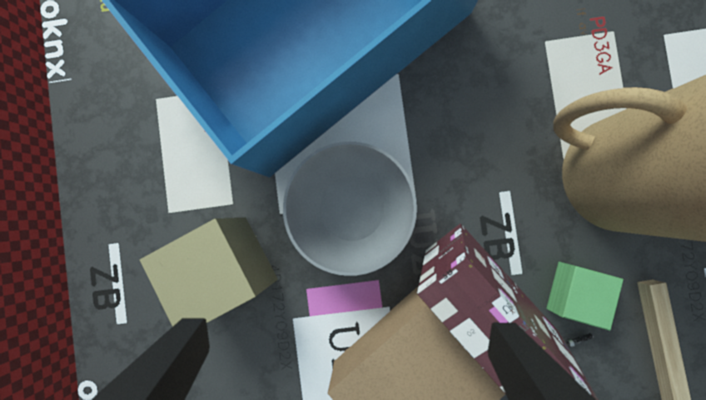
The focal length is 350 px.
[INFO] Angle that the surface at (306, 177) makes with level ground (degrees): 65°
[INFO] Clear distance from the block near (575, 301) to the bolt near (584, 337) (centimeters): 0.8 cm
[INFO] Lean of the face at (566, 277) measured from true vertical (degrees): 0°
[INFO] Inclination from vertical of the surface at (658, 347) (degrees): 1°
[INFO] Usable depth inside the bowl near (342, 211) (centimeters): 3.5 cm
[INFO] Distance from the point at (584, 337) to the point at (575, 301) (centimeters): 3.9 cm
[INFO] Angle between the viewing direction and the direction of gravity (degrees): 3°
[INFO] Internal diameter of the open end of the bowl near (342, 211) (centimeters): 8.5 cm
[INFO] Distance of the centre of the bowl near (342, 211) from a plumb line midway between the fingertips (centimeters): 4.5 cm
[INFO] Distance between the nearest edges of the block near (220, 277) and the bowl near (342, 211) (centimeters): 3.2 cm
